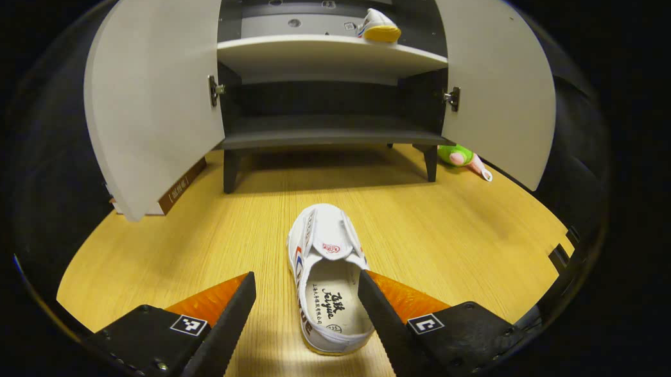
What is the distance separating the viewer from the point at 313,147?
606 mm

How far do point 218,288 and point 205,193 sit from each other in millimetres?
326

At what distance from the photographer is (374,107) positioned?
54.5 centimetres

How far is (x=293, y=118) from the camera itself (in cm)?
44.0

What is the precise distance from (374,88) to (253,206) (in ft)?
1.548

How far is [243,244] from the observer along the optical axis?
25.9cm

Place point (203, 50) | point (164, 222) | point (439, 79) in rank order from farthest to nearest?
point (439, 79)
point (164, 222)
point (203, 50)

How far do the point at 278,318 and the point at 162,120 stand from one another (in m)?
0.260

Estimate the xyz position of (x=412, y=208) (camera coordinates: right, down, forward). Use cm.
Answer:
(14.0, 4.1, 35.1)

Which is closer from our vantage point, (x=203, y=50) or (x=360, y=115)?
(x=203, y=50)

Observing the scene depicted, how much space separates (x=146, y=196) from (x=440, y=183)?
520mm

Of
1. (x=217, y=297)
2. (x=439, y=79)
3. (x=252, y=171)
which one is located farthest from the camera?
(x=252, y=171)

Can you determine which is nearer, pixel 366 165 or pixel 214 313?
pixel 214 313

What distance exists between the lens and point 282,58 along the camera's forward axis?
309 mm

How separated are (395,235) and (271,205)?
21.4 cm

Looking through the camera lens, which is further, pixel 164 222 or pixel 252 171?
pixel 252 171

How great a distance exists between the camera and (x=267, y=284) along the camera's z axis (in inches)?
8.18

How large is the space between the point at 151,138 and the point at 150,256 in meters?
0.220

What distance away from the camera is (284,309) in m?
0.181

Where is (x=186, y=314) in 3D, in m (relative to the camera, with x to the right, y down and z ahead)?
(-0.075, 0.077, 0.066)

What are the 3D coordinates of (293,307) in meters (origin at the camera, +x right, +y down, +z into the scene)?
(-0.042, 0.147, 0.184)

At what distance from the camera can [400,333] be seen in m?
0.070

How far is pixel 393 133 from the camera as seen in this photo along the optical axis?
1.199 ft
